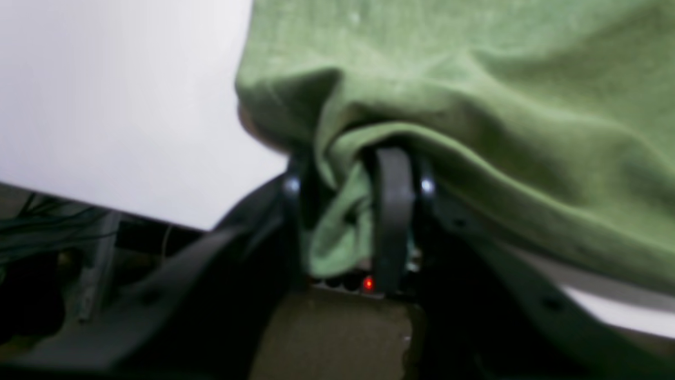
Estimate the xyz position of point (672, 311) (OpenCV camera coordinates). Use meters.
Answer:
(0.106, 0.038, 0.106)

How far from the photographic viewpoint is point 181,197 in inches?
4.56

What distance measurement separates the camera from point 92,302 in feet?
3.111

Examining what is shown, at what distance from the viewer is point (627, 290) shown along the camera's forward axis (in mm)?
104

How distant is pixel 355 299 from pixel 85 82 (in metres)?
0.884

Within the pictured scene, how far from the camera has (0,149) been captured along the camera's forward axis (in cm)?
12.1

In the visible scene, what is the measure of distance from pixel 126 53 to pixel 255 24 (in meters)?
0.045

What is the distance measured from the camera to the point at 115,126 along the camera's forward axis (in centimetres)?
11.8

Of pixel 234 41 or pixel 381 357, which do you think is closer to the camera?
pixel 234 41

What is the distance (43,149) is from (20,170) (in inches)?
0.41

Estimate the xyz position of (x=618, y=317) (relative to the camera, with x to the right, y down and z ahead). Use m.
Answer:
(0.087, 0.040, 0.104)

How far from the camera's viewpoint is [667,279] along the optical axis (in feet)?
0.321

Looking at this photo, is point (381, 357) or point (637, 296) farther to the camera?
point (381, 357)

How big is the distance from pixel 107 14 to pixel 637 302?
197mm

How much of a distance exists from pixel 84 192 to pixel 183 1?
0.236 ft

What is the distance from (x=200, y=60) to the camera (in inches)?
4.64

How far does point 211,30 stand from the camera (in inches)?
4.66

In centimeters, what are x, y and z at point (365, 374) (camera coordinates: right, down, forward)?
(7.5, 48.5, 91.7)

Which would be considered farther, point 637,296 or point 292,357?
point 292,357

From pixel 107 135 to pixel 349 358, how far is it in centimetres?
93.3

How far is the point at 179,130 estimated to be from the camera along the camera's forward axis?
0.117m
